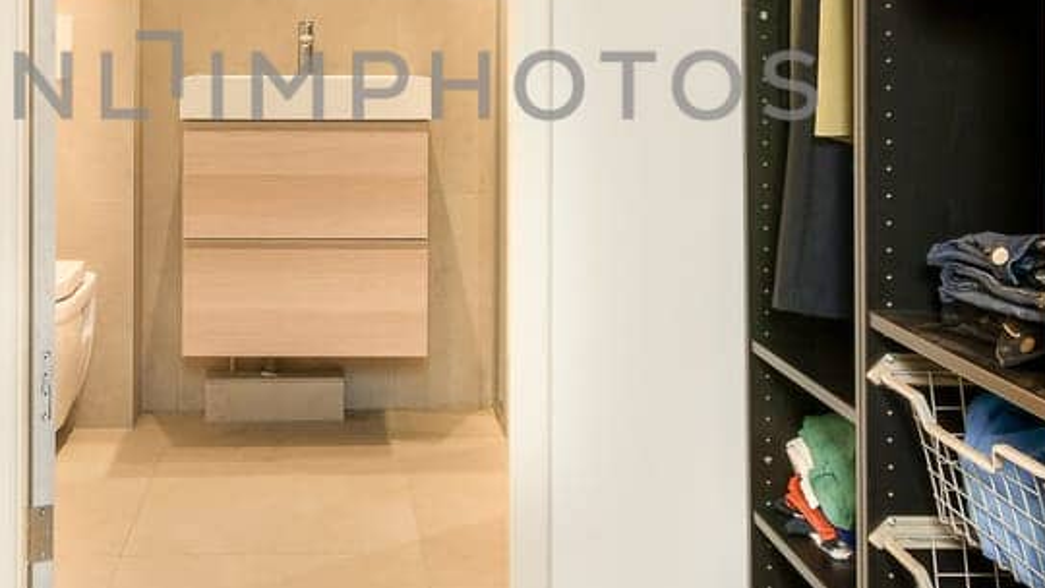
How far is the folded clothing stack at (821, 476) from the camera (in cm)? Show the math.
Edges: (824, 412), (826, 550)
True size ≈ 18.4 cm
Size in the image = √((826 − 824)² + (550 − 412)²) = 138 px
Focal length ≈ 1700 px
Distance = focal length × true size / size in the image = 1700 × 18.4 / 138 = 226.7 cm
